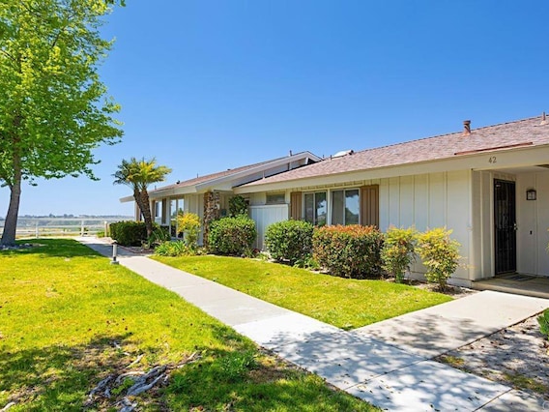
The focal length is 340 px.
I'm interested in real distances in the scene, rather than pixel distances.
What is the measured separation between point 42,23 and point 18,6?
119 cm

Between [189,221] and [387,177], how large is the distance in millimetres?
8495

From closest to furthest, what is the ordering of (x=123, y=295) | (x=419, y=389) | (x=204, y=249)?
(x=419, y=389) → (x=123, y=295) → (x=204, y=249)

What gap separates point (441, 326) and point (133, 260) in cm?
1076

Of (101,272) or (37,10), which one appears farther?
(101,272)

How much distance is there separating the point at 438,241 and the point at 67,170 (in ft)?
57.0

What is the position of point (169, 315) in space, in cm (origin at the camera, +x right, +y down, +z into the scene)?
(-180, 188, 581)

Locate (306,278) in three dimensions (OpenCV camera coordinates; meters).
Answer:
(0.87, 1.94, 9.08)

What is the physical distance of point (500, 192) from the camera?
345 inches

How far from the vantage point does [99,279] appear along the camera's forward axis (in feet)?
28.7

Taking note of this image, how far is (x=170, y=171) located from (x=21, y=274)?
9.28 meters

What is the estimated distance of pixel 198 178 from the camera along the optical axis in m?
24.2

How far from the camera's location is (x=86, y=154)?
1769 cm

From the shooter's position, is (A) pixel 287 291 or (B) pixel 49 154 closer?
(A) pixel 287 291

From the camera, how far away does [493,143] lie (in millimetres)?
8290

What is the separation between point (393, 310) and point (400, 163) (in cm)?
432

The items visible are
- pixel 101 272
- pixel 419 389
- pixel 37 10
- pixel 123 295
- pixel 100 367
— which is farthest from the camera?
pixel 101 272

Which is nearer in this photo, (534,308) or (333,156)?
(534,308)

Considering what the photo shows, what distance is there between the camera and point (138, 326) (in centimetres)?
531

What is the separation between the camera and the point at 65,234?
27672 millimetres

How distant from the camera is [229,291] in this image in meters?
7.70

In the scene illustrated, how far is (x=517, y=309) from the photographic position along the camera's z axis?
5992 millimetres

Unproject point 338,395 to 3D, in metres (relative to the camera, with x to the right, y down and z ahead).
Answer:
(0.60, 1.76, 3.14)
